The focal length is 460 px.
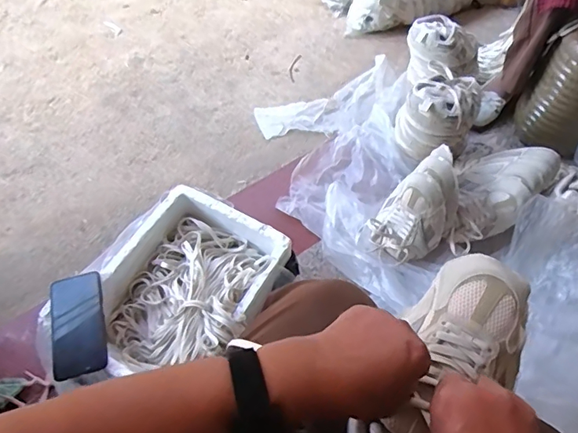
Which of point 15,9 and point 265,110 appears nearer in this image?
point 265,110

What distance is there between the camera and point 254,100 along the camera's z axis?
4.287 feet

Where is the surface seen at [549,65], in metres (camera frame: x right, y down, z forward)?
(0.592, -0.344, 1.017)

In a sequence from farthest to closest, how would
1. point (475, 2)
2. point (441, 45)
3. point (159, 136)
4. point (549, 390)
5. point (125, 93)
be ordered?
point (475, 2)
point (125, 93)
point (159, 136)
point (441, 45)
point (549, 390)

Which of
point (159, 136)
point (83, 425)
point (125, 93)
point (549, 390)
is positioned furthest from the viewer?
point (125, 93)

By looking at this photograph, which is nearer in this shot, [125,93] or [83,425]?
[83,425]

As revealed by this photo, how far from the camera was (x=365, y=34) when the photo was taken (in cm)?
143.7

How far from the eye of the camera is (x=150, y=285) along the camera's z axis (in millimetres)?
850

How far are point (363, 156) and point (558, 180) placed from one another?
16.27 inches

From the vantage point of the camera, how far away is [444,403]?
0.330 metres

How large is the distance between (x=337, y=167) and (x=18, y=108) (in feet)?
3.117

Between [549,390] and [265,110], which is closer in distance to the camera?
[549,390]

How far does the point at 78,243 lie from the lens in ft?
3.420

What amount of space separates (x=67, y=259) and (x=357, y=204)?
638mm

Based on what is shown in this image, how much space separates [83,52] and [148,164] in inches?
22.19

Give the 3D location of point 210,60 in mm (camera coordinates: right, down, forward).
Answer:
(-236, -475, 1411)

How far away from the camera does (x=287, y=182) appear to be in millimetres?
1081

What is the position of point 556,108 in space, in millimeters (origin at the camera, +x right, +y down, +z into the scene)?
(620, -250, 1037)

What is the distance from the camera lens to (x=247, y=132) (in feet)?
4.027

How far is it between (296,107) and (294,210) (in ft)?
1.132

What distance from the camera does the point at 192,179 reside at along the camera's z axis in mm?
1141

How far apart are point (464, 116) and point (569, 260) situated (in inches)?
13.60

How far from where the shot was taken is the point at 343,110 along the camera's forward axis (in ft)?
3.997
